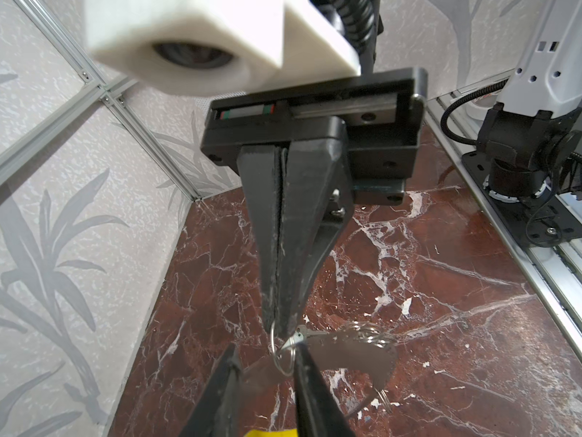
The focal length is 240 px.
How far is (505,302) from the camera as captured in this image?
355 millimetres

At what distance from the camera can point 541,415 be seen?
286 mm

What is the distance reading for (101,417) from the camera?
0.45 m

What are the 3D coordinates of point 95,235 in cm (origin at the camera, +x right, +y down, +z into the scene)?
(-45.4, 3.8, 52.1)

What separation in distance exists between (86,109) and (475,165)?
82.8 centimetres

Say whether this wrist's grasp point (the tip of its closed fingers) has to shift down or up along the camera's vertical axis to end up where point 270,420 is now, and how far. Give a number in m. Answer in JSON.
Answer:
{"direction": "down", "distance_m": 0.227}

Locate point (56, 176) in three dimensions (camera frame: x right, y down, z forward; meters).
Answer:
(-0.500, -0.084, 0.471)

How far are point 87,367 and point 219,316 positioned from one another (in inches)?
10.94

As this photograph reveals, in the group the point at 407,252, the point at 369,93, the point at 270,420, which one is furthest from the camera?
the point at 407,252

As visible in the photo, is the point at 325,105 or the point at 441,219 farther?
the point at 441,219

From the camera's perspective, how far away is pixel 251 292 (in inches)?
19.89

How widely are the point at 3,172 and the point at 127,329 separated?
1.247 feet

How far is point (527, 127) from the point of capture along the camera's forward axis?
0.33 metres

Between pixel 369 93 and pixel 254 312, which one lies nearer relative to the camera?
pixel 369 93

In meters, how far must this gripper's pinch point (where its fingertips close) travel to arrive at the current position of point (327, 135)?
0.09

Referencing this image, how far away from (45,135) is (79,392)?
474 mm

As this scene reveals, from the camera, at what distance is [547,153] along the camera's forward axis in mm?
343

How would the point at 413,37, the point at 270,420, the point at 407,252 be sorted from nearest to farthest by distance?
the point at 270,420, the point at 407,252, the point at 413,37

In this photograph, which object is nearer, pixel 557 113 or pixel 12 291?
pixel 557 113

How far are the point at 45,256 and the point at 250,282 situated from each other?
40.2 centimetres

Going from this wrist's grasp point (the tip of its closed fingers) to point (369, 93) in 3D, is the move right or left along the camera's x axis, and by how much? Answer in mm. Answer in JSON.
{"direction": "right", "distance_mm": 42}

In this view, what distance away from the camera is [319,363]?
1.219 ft

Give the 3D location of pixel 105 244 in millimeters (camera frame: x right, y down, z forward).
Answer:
(-445, 59, 542)

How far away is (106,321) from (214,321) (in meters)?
0.25

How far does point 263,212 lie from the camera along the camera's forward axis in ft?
0.35

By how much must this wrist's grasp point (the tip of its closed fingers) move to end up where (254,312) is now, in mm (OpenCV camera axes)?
(-63, 122, 381)

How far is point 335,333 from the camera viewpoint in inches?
15.69
